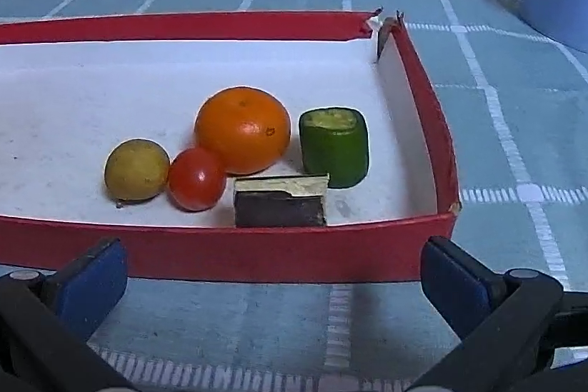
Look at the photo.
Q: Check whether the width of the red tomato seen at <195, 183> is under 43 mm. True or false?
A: true
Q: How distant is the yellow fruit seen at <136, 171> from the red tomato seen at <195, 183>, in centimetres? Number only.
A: 2.6
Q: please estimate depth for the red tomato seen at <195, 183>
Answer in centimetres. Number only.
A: 22.2
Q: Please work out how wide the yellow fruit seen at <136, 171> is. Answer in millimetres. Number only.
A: 29
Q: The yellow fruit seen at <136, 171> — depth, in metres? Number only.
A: 0.222
